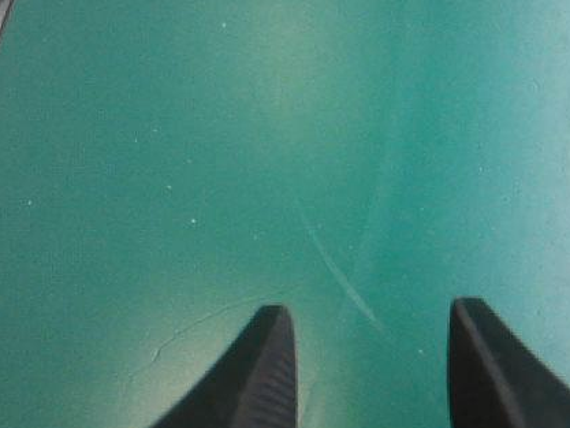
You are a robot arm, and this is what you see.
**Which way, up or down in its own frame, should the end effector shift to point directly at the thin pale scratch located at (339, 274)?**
down

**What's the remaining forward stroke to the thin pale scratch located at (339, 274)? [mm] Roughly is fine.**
127

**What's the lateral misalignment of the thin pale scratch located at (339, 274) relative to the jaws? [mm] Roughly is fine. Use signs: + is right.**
-10

